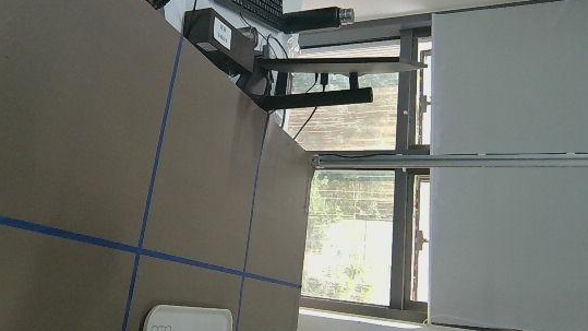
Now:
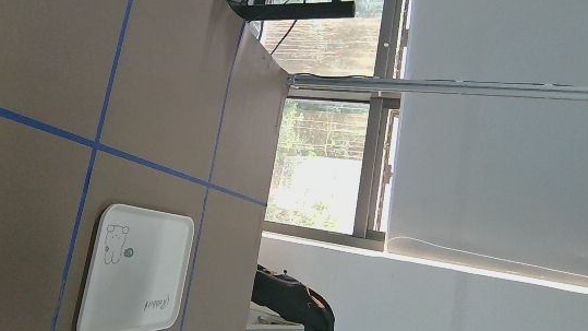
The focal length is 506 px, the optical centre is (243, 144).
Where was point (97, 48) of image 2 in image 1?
[138, 161]
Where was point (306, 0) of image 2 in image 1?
[324, 88]
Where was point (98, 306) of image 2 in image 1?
out of view
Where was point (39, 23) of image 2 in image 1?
[88, 147]
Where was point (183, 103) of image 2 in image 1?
[216, 198]
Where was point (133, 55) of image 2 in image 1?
[170, 161]
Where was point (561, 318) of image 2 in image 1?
out of view
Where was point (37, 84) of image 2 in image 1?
[87, 202]
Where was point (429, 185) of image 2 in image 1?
[463, 251]
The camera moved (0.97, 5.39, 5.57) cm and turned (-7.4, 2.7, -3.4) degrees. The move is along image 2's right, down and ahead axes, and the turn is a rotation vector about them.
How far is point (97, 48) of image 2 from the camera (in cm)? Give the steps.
Same point in image 1: (138, 161)
Lens distortion: small
With the camera's turn undone = (138, 161) rotated by (7.4, -2.7, 3.4) degrees = (113, 88)
Parallax in y = 88 - 48 = 40 px
Pixels from centre = 88 - 144 = -56 px
Depth = (focal length * move down - pixels from centre * move ahead) / parallax = (506 * 5.39 - (-56) * 5.57) / 40 = (2727.34 - (-311.92)) / 40 = 3039.26 / 40 = 76.0 cm
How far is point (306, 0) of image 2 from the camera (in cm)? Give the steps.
Same point in image 1: (324, 88)
Lens distortion: small
With the camera's turn undone = (324, 88) rotated by (7.4, -2.7, 3.4) degrees = (306, 25)
Parallax in y = 25 - 0 = 25 px
Pixels from centre = 25 - 144 = -119 px
Depth = (focal length * move down - pixels from centre * move ahead) / parallax = (506 * 5.39 - (-119) * 5.57) / 25 = (2727.34 - (-662.83)) / 25 = 3390.17 / 25 = 135.6 cm
